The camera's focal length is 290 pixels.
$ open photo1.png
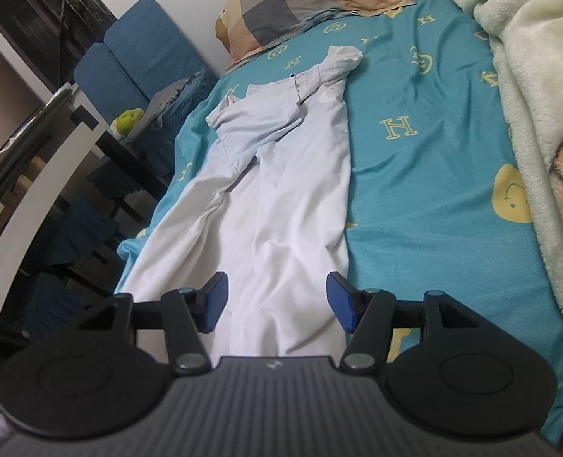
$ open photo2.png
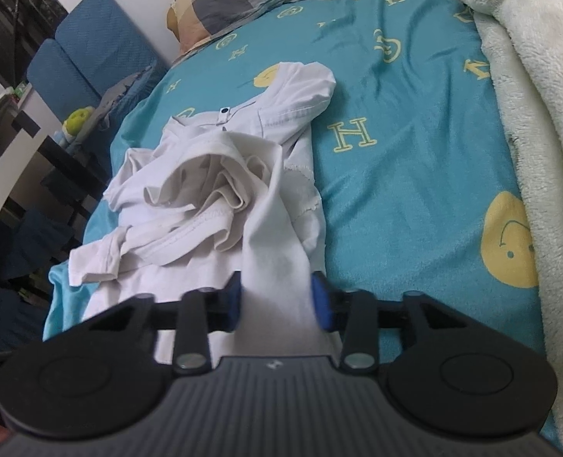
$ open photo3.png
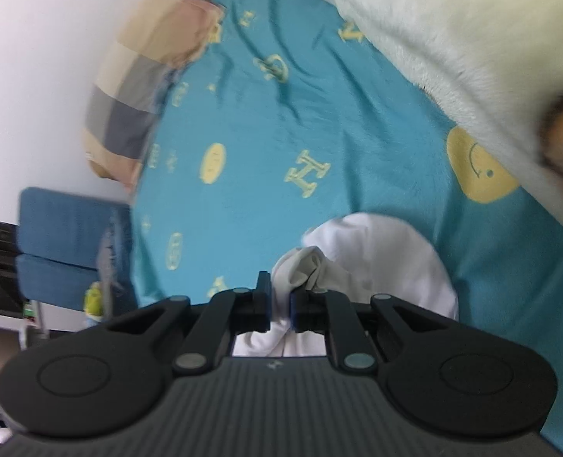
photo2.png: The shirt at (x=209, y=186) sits eighteen centimetres from the camera.
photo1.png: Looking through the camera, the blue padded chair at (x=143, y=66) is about one hundred sixteen centimetres away.
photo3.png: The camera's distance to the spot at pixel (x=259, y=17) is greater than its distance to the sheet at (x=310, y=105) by eleven centimetres.
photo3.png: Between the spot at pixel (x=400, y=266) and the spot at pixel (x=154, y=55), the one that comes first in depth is the spot at pixel (x=400, y=266).
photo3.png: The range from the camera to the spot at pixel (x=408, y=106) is twenty-one centimetres.
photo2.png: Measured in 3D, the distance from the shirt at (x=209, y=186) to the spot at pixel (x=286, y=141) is ten centimetres.
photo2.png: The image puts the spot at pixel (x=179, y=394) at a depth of five centimetres.
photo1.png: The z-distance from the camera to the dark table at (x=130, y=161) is eighty-eight centimetres.
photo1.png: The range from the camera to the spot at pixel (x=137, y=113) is one hundred fourteen centimetres.
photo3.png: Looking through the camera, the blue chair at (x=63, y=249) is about one hundred eleven centimetres away.
